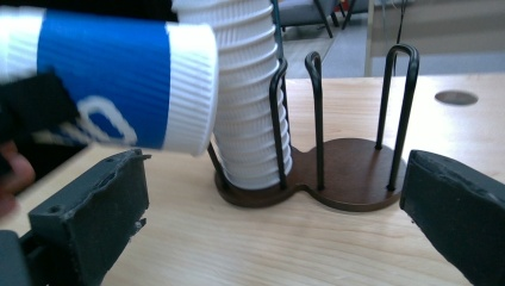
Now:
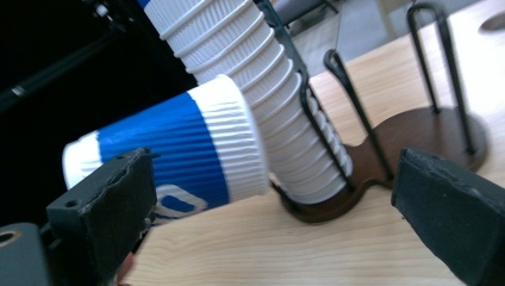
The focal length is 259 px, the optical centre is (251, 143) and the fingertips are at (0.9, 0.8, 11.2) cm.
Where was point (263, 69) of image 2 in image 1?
[248, 38]
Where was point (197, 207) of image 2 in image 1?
[125, 139]
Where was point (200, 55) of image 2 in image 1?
out of view
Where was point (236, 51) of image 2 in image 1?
[230, 8]
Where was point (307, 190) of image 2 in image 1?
[243, 173]
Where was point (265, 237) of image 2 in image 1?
[186, 205]
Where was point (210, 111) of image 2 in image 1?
[179, 56]
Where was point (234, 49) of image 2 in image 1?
[229, 5]
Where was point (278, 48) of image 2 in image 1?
[270, 26]
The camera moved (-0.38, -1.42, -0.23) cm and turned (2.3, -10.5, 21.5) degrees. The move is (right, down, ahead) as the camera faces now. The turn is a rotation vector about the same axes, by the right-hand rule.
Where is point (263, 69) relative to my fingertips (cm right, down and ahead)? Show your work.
In image 1: (248, 38)
Lens distortion: small
Corrected for the turn = (248, 38) rotated by (-2.3, 10.5, -21.5) degrees = (258, 49)
Shift in y = 49 - 69 = -20 px
Pixels from centre = 49 - 143 = -94 px
Depth = (focal length * move down - pixels from centre * move ahead) / shift = (259 * (-1.42) - (-94) * (-0.23)) / (-20) = (-367.78 - 21.62) / (-20) = -389.4 / (-20) = 19.5 cm
Right of the camera = (x - centre x) * depth / focal length = (263 - 251) * 19.5 / 259 = 0.9 cm
Down from the camera = (y - centre y) * depth / focal length = (69 - 143) * 19.5 / 259 = -5.6 cm
From the fingertips = (right, down, depth) - fingertips = (0.9, -5.6, 19.5) - (0.9, 0.8, 11.2) = (0.0, -6.4, 8.3) cm
Would closing now pinch that exact spot? no
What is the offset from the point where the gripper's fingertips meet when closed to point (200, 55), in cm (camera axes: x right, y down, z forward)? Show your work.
In image 1: out of view, so can't triangulate
Depth by eye ≈ 19.0 cm
Right of the camera = (x - centre x) * depth / focal length = (200 - 251) * 19.0 / 259 = -3.7 cm
Down from the camera = (y - centre y) * depth / focal length = (55 - 143) * 19.0 / 259 = -6.5 cm
From the fingertips = (right, down, depth) - fingertips = (-3.7, -6.5, 19.0) - (0.9, 0.8, 11.2) = (-4.6, -7.3, 7.8) cm
Would closing now pinch that exact spot? no
